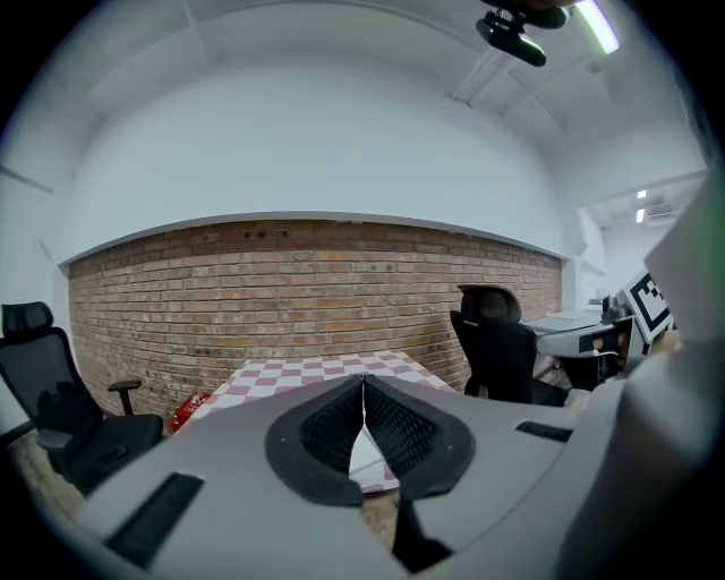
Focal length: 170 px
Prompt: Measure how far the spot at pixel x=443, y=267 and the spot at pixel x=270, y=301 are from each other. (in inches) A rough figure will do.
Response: Measured in 3D, the distance from the spot at pixel x=443, y=267 to the spot at pixel x=270, y=301 is 38in.

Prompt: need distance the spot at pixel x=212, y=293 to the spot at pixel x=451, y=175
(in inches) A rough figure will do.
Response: The distance separating the spot at pixel x=212, y=293 and the spot at pixel x=451, y=175 is roughly 58in.

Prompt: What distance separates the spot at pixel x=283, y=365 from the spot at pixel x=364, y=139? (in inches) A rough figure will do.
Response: Straight-line distance, the spot at pixel x=283, y=365 to the spot at pixel x=364, y=139: 47in.

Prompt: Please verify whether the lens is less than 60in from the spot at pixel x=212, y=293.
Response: Yes

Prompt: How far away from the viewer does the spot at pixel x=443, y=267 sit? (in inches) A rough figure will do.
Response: The distance between the lens and the spot at pixel x=443, y=267 is 38in.

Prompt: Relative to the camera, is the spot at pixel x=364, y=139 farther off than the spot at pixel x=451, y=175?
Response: No

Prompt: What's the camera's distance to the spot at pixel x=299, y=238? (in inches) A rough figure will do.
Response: From the viewpoint of this photo, the spot at pixel x=299, y=238 is 31in away.

